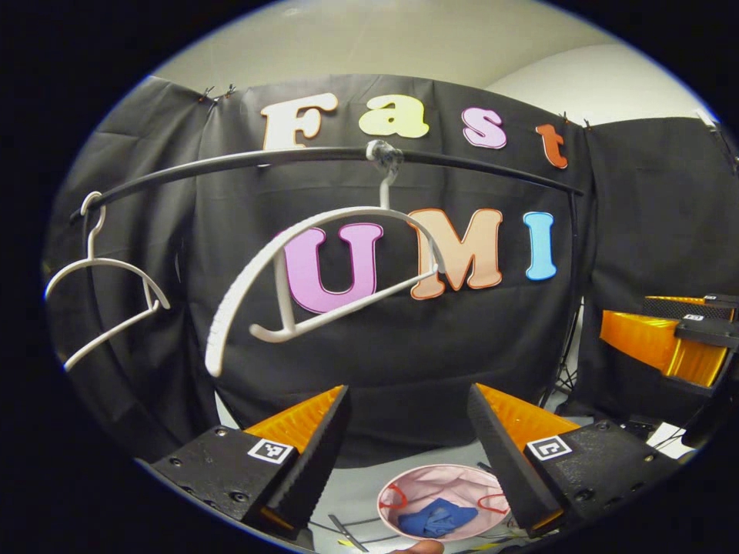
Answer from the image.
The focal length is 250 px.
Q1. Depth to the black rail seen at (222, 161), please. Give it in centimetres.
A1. 18

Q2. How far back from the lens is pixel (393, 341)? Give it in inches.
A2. 28

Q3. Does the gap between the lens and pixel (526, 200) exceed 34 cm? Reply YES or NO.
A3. YES

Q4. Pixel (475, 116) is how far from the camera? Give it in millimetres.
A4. 670

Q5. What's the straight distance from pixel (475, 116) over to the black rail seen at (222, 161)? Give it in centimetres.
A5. 91

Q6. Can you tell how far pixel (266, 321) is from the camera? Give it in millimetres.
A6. 673

